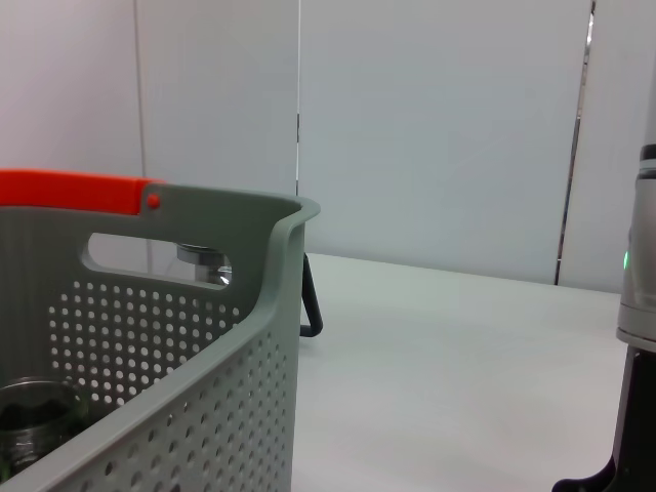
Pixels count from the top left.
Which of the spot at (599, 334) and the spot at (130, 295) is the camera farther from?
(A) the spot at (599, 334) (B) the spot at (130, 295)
(A)
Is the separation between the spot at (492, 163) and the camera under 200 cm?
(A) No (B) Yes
(B)
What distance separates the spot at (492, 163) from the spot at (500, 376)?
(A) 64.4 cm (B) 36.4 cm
(B)
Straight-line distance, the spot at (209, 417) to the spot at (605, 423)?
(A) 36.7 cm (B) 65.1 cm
(A)
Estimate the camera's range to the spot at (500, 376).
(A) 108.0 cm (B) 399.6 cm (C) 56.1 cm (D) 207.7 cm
(C)
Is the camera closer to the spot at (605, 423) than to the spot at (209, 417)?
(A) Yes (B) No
(B)
